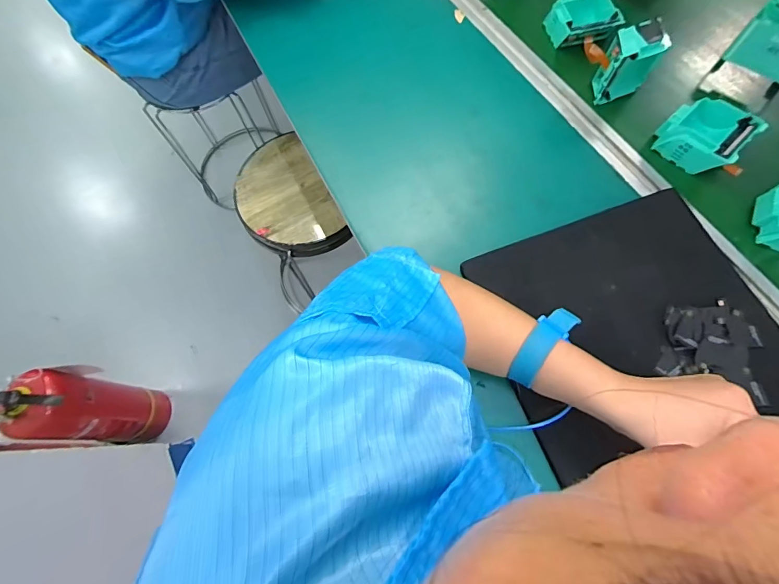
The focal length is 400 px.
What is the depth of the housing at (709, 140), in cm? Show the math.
Opposite edges: (734, 105), (677, 167)
Real span ~ 9.8 cm
Span in pixels = sqrt((734 - 677)**2 + (167 - 105)**2) = 84 px
Depth = focal length * real span / span in pixels = 400 * 9.8 / 84 = 46.7 cm
